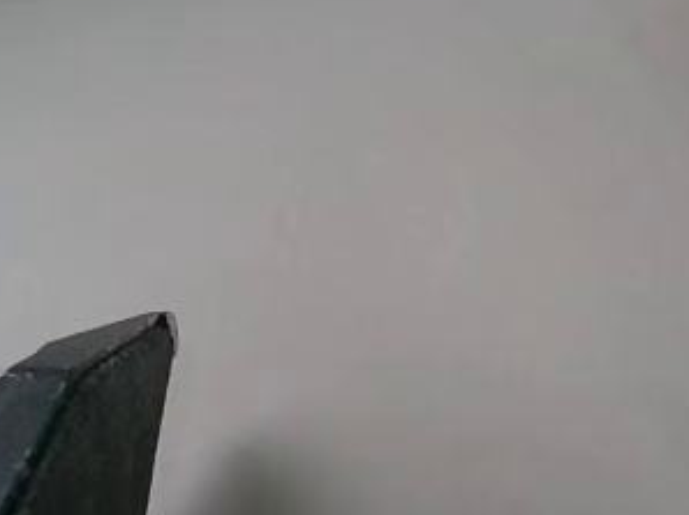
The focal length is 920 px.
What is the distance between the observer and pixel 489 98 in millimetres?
155

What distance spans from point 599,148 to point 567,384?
48mm

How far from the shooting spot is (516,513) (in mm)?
102

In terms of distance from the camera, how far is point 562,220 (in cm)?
13.3

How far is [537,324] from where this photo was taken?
120 millimetres

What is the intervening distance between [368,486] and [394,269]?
3.4cm

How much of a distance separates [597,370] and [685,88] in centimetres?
6.7

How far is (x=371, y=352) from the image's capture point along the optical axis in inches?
4.68

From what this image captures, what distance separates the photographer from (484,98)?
15.5 cm

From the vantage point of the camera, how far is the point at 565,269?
4.99 inches

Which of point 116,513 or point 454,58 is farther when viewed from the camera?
point 454,58

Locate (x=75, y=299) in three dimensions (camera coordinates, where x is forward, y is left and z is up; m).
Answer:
(0.127, 0.037, -0.006)

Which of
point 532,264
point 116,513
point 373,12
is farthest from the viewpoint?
point 373,12

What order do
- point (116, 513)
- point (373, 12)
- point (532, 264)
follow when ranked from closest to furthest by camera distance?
point (116, 513)
point (532, 264)
point (373, 12)

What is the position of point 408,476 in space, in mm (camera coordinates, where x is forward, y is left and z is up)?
(106, -7, -26)

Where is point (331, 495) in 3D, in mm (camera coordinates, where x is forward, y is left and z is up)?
(105, 1, -28)

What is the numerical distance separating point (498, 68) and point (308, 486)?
0.287 ft

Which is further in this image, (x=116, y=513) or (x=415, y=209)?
(x=415, y=209)

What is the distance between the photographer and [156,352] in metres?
0.10

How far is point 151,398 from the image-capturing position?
95 mm

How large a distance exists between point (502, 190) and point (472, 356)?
3.2 cm
